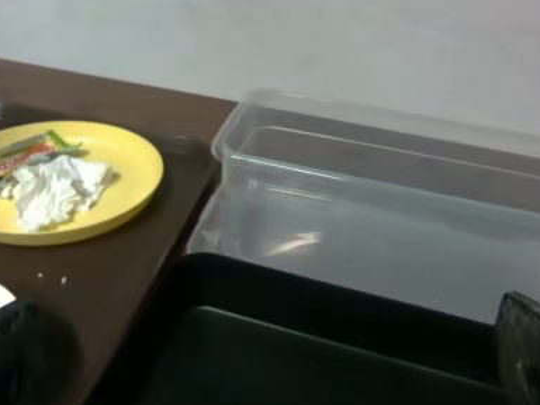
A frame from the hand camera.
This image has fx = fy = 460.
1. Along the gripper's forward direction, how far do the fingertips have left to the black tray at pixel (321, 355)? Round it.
Looks like 0.14 m.
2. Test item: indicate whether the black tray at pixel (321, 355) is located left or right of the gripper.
Should be right.
